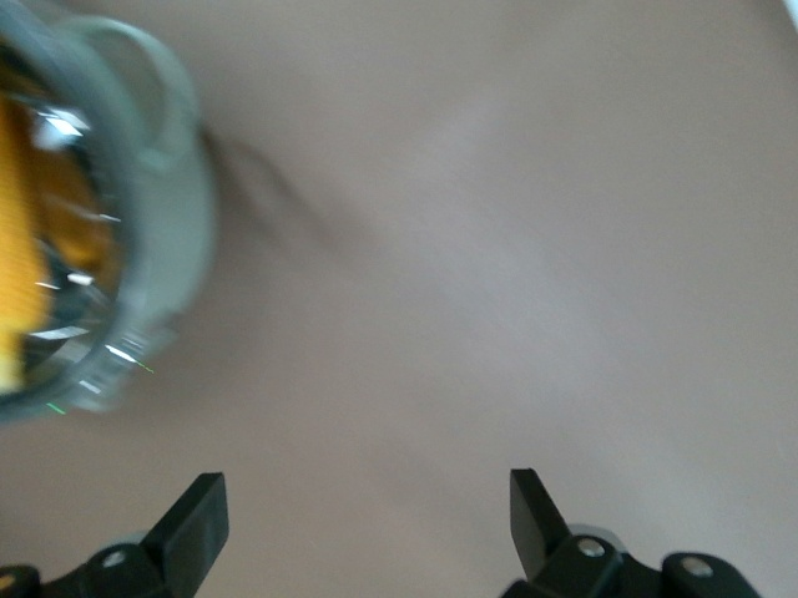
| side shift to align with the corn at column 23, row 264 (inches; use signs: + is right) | -7 |
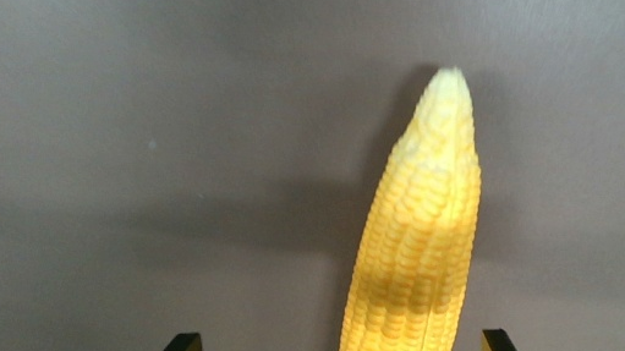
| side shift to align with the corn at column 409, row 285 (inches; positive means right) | 1 |
